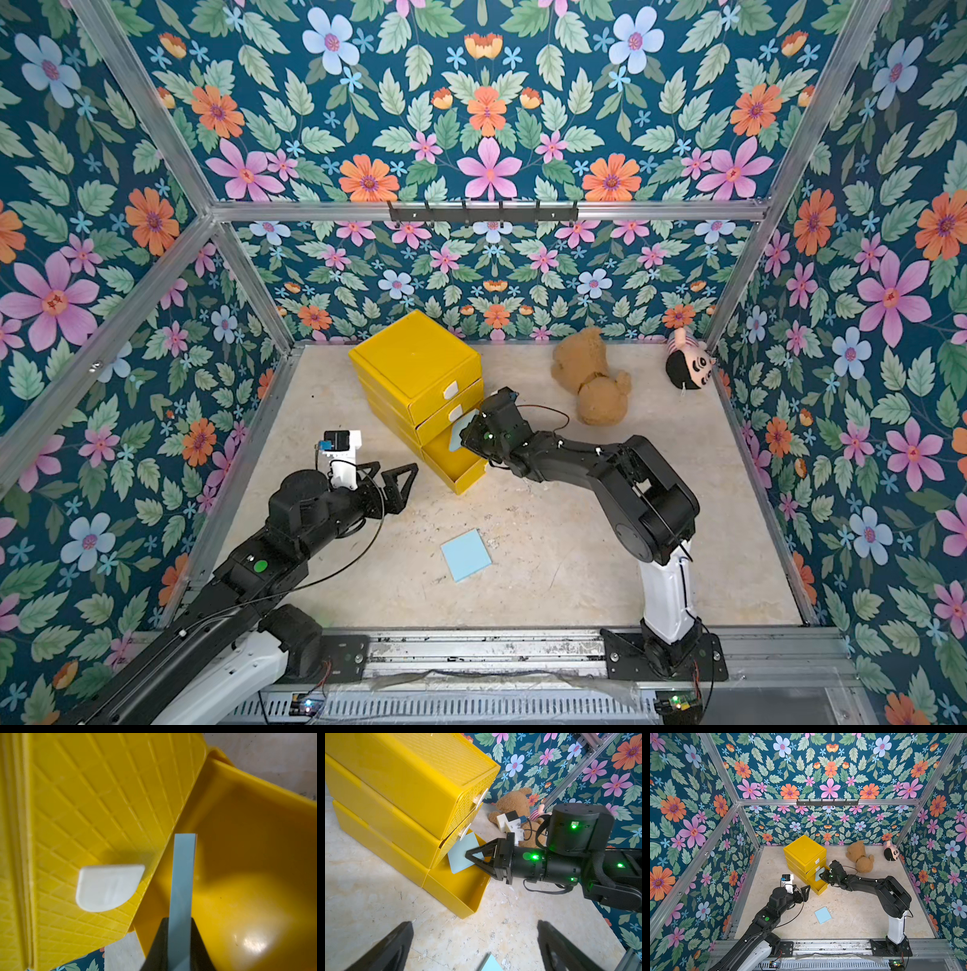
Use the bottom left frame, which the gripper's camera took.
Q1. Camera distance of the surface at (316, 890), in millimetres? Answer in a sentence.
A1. From the lens, the surface at (316, 890) is about 82 millimetres away.

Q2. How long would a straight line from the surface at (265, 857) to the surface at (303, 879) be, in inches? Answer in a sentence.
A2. The distance separating the surface at (265, 857) and the surface at (303, 879) is roughly 1.1 inches.

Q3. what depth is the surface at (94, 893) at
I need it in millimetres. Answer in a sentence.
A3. In this image, the depth of the surface at (94, 893) is roughly 79 millimetres.

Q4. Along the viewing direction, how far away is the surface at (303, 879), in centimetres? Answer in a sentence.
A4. Relative to the camera, the surface at (303, 879) sits at a depth of 8.7 centimetres.

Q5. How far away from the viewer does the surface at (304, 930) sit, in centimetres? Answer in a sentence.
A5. In camera coordinates, the surface at (304, 930) has a depth of 8.7 centimetres.

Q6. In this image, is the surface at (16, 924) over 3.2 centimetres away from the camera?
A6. Yes

